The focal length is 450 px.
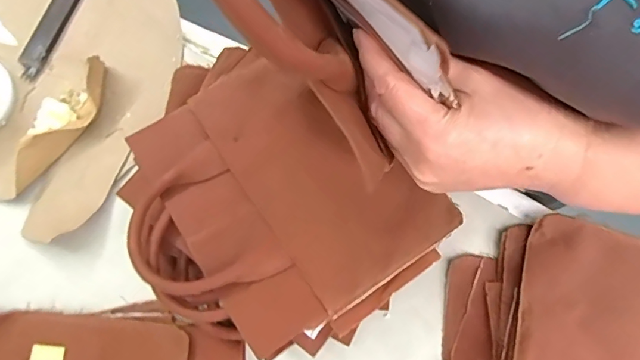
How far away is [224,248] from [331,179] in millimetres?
112

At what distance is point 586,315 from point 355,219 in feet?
0.70

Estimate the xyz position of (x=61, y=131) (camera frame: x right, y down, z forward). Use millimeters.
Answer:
(-255, -48, 448)

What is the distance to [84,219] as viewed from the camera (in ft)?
1.43

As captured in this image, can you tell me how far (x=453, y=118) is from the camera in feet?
0.76

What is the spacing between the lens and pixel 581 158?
0.23 metres

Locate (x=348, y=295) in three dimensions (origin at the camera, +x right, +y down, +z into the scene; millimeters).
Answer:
(23, 93, 363)

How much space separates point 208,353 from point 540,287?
29.6 centimetres

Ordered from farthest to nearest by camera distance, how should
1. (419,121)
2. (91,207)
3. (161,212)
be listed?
(91,207), (161,212), (419,121)

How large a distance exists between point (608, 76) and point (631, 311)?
0.30 meters

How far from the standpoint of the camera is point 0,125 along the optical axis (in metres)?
0.48

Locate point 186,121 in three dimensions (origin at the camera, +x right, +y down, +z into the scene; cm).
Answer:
(-12.8, -5.6, 43.7)

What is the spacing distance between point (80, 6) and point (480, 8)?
0.47 meters

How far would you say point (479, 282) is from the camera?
0.42m

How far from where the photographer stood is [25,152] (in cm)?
43.7

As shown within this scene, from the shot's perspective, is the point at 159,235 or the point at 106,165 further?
the point at 106,165

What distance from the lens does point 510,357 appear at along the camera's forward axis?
37.3 centimetres

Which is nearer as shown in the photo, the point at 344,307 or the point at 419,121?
the point at 419,121

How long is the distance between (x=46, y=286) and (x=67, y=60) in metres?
0.24

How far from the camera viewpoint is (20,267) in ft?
1.45

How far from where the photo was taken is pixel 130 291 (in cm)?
44.2

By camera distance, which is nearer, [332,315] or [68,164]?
[332,315]

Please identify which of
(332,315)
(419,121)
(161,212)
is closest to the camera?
(419,121)
